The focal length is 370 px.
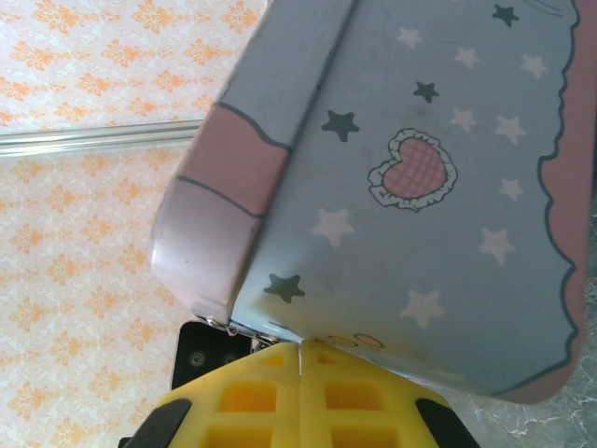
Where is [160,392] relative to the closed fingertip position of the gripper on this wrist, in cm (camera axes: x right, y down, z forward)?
(-25.3, 27.1, 55.3)

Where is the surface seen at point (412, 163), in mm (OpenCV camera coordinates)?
(25, -13, 84)

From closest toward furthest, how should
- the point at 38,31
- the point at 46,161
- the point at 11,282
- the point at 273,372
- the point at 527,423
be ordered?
the point at 273,372 → the point at 527,423 → the point at 38,31 → the point at 11,282 → the point at 46,161

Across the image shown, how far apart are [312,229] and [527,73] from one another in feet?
0.23

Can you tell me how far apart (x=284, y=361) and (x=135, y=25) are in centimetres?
60.1

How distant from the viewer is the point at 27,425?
0.60m

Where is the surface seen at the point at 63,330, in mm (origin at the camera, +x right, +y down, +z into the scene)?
(-427, 197, 647)

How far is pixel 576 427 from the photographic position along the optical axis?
0.439ft

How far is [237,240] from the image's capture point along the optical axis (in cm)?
7.7

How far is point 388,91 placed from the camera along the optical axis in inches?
3.42

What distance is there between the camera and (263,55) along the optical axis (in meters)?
0.09

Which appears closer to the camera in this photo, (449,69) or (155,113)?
(449,69)

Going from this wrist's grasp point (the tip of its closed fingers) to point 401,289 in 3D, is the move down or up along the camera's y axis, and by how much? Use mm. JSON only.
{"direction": "up", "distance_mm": 20}

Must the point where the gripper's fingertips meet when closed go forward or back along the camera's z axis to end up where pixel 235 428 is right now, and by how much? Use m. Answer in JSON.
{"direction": "back", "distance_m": 0.035}

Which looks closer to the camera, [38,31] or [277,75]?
[277,75]

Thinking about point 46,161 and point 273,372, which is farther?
point 46,161

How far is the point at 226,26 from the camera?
0.56m

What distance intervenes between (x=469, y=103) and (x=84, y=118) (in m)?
0.79

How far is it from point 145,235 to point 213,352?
58.6 cm

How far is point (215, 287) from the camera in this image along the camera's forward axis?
0.08 meters

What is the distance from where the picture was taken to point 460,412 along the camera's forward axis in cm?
20.3

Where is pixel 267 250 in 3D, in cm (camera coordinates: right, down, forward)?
(-0.7, 0.6, 7.8)

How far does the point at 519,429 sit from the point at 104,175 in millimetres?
789

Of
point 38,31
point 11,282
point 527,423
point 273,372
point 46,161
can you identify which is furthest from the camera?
point 46,161

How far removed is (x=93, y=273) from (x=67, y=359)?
15.5 centimetres

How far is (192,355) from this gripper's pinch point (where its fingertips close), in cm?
12.5

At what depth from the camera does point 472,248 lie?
3.21 inches
